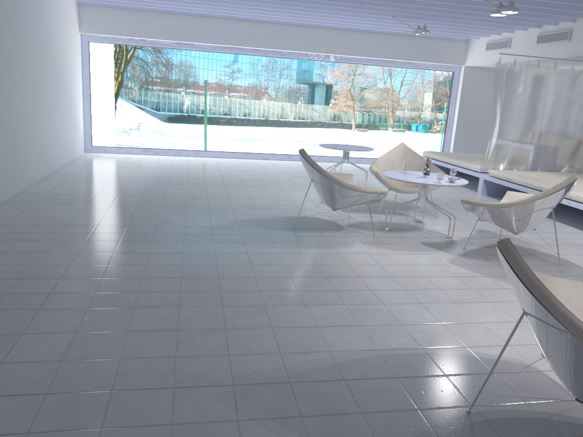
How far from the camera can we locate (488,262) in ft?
13.7

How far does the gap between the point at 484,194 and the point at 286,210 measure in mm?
3342

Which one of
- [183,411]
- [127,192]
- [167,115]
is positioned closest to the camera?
[183,411]

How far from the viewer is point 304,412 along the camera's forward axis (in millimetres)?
2027

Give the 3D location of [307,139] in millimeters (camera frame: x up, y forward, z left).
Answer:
(1771, 11341, -364)

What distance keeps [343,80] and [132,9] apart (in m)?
4.70

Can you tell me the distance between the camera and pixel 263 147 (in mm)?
11202

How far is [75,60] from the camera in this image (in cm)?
815

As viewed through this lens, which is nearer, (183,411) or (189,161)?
(183,411)

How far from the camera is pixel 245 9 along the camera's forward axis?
7.75 metres

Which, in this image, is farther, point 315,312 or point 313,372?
point 315,312

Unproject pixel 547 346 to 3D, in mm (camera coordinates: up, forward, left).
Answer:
(-478, 1886, -956)

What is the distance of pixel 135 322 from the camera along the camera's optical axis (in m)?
2.70

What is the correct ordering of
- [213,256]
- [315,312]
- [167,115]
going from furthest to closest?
[167,115] → [213,256] → [315,312]

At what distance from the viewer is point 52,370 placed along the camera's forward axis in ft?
7.21

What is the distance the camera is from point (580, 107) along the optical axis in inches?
288

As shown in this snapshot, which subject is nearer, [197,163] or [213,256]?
[213,256]

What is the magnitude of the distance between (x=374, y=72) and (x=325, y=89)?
3.90ft

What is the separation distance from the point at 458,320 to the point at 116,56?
9339mm

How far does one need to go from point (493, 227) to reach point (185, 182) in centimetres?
386

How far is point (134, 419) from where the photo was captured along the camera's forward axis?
6.28 feet

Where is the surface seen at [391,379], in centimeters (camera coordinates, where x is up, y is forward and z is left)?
(-74, 231, -46)

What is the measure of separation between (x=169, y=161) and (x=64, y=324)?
6252 mm
